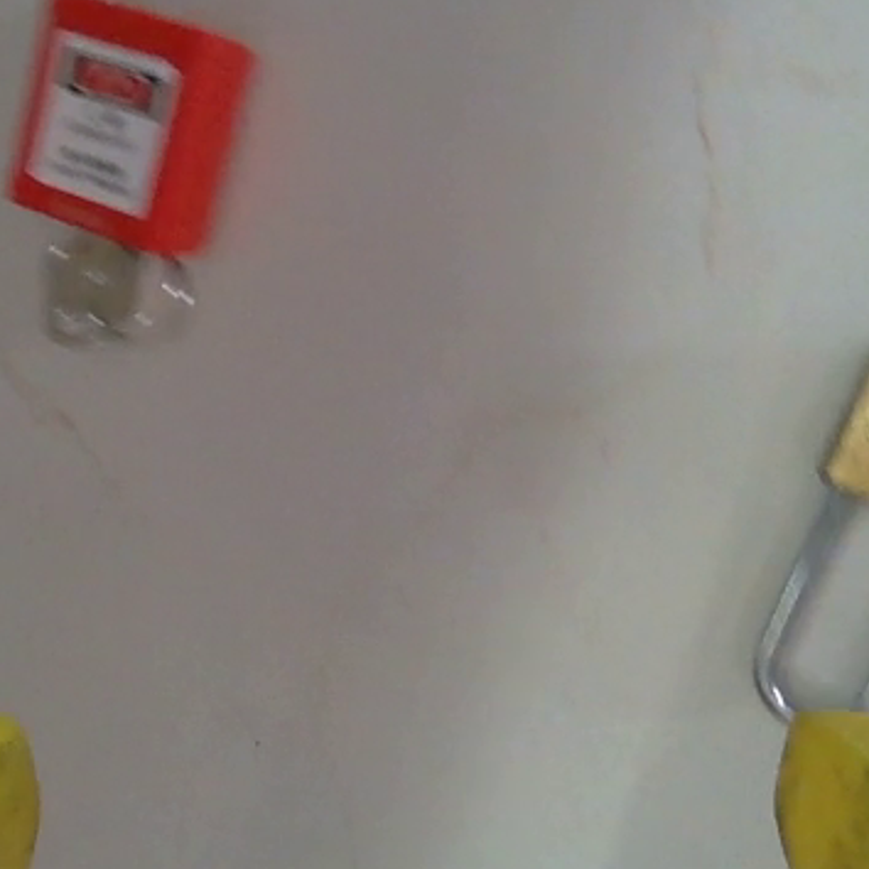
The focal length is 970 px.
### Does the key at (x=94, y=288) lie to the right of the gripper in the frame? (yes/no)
No.

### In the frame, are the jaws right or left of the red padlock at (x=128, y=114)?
Right.

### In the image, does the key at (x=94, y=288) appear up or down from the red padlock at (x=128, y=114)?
Down.

